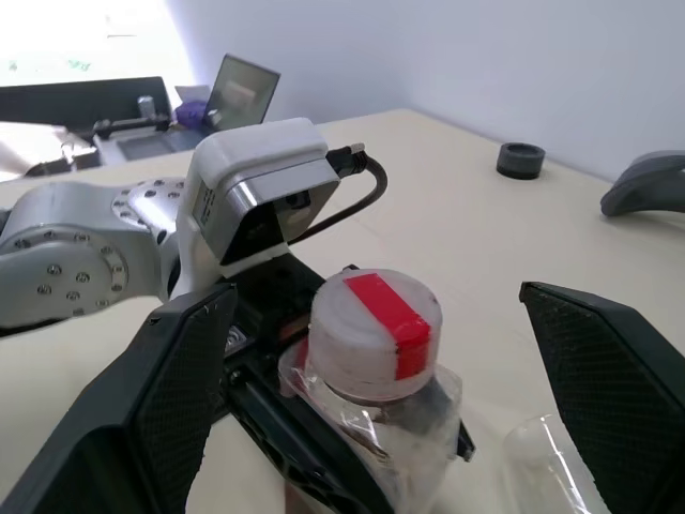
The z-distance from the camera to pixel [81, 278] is 20.6 cm.
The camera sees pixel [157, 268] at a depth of 22.0 cm.
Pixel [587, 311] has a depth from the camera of 7.8 cm.
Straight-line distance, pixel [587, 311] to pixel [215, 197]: 10.7 cm.
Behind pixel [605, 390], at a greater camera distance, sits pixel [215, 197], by 6.3 cm.
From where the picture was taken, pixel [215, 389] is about 8.7 cm away.
